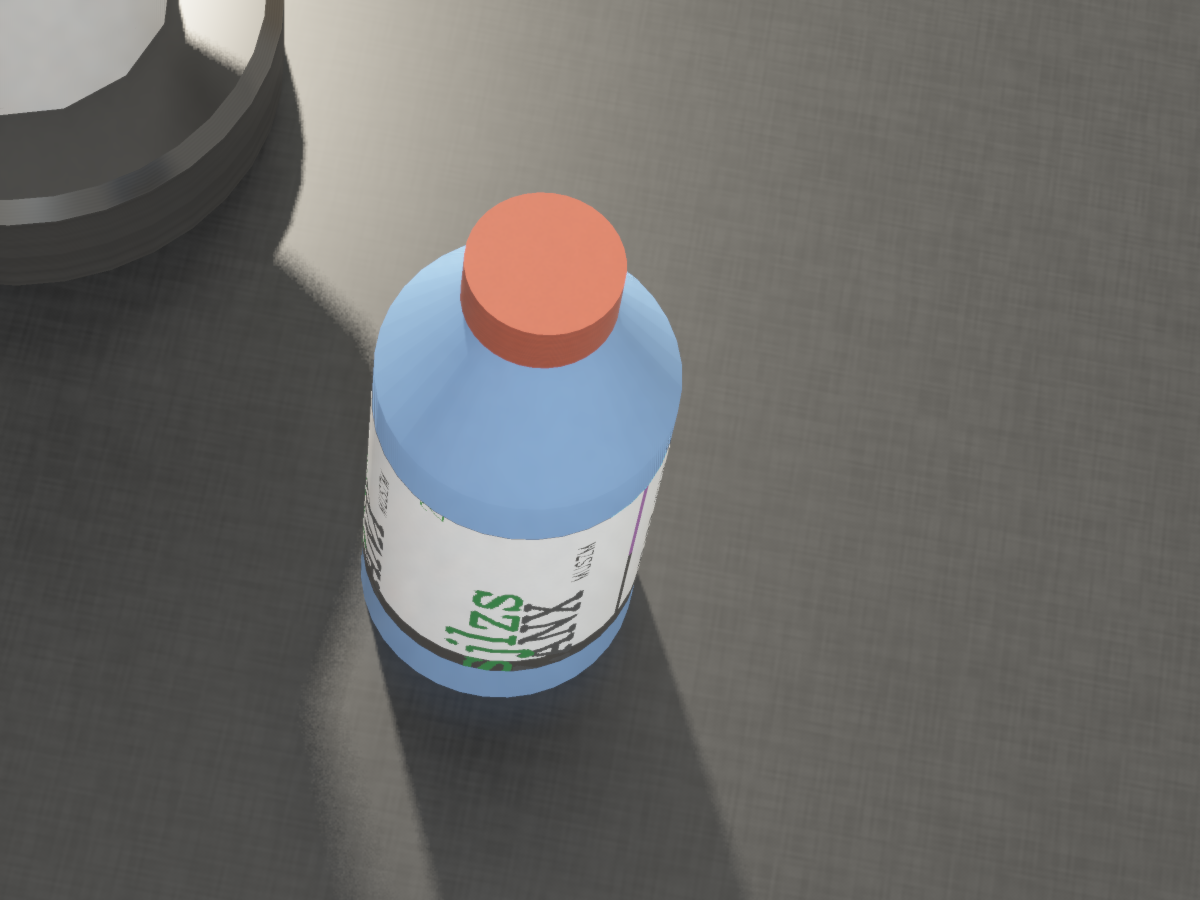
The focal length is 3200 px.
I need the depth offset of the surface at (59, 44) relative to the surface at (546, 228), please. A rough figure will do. 10 cm, approximately.
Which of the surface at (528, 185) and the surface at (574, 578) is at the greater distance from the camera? That would be the surface at (528, 185).
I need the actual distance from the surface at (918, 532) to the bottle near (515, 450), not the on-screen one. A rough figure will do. My estimate is 15 cm.
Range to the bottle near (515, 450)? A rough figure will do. 60 cm or so.
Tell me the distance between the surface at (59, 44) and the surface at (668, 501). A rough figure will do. Somewhere around 17 cm.
